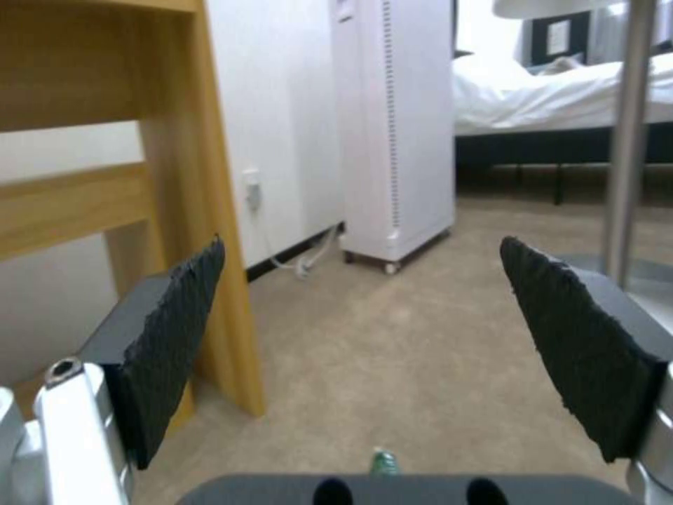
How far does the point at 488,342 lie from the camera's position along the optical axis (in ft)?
3.016

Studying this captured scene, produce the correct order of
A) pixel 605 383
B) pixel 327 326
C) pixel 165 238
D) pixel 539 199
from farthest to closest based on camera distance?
1. pixel 539 199
2. pixel 327 326
3. pixel 165 238
4. pixel 605 383

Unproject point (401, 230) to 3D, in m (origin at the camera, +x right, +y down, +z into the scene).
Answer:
(0.250, -0.055, 1.349)

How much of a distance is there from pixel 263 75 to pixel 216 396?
1.035 m

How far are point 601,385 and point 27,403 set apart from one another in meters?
1.074

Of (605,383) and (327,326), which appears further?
(327,326)

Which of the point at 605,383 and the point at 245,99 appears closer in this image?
the point at 605,383

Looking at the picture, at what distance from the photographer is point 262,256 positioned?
60.95 inches

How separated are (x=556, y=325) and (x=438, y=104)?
145.3cm

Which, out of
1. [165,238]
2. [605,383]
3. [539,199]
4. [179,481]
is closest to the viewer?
[605,383]

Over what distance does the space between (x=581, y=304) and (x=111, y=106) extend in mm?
985

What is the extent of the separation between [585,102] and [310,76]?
139.9cm

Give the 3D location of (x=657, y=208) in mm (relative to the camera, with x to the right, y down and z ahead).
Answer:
(1530, -142, 1608)

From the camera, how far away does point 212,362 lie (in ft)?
2.867

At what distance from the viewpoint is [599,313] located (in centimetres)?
8.2

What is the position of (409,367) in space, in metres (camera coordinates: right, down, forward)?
(0.185, 0.230, 0.879)

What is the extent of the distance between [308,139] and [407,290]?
793mm

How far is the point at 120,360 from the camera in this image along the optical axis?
74mm

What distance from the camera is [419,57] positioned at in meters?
1.295

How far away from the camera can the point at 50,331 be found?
99.5 cm

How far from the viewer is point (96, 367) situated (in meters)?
0.073

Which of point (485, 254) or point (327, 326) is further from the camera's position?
point (485, 254)

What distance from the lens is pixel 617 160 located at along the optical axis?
0.926 meters
